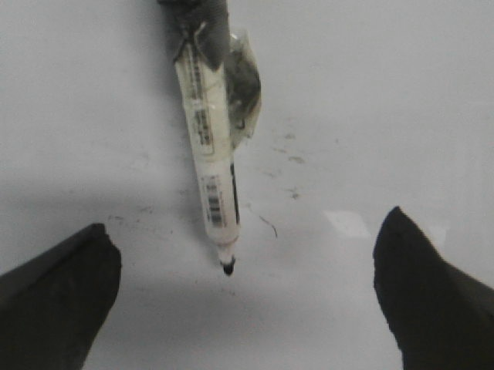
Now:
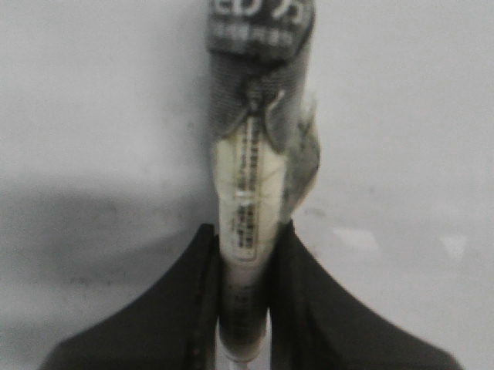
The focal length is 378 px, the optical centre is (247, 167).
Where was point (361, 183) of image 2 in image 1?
[324, 147]
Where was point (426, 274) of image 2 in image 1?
[375, 219]
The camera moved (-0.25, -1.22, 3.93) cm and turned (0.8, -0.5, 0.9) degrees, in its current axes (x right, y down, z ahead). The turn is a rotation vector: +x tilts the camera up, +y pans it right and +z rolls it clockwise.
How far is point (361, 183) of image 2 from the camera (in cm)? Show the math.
Match in image 1: (324, 147)
Lens distortion: small
Without the rotation = (324, 147) rotated by (-0.8, 0.5, -0.9) degrees = (327, 151)
Parallax in x = 327 − 361 = -34 px
Pixels from centre = 327 − 247 = 80 px
Depth = (focal length × move right − pixels from centre × move ahead) ÷ parallax = (378 × (-0.25) − 80 × 3.93) ÷ (-34) = (-94.5 − 314.4) ÷ (-34) = -408.9 ÷ (-34) = 12.0 cm
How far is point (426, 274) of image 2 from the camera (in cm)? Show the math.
Match in image 1: (375, 219)
Lens distortion: small
Without the rotation = (375, 219) rotated by (-0.8, 0.5, -0.9) degrees = (380, 222)
Parallax in y = 222 − 274 = -52 px
Pixels from centre = 222 − 167 = 55 px
Depth = (focal length × move down − pixels from centre × move ahead) ÷ parallax = (378 × (-1.22) − 55 × 3.93) ÷ (-52) = (-461.16 − 216.15) ÷ (-52) = -677.31 ÷ (-52) = 13.0 cm
